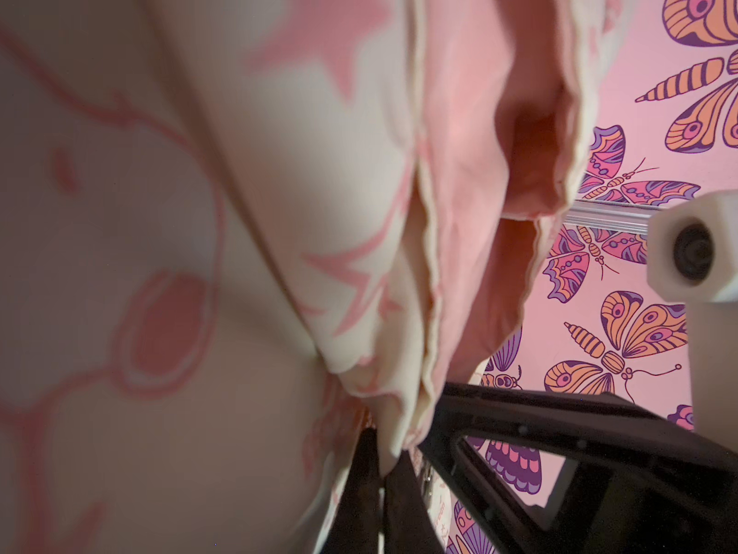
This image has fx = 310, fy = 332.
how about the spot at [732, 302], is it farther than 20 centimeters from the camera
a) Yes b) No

b

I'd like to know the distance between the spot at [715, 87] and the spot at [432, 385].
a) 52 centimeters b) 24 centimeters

a

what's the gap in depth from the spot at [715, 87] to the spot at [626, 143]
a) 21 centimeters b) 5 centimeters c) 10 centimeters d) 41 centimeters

c

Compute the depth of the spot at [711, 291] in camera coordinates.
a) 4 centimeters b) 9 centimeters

b

